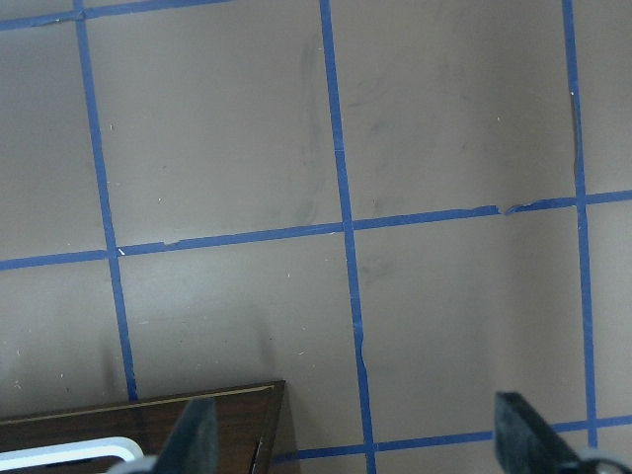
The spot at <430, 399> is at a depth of 48.5 centimetres.
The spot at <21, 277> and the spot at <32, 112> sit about 17.0 centimetres from each other.
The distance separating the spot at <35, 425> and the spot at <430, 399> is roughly 40.6 centimetres.
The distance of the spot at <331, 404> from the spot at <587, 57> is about 43.7 centimetres.
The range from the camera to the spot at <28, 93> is 45.6 centimetres.
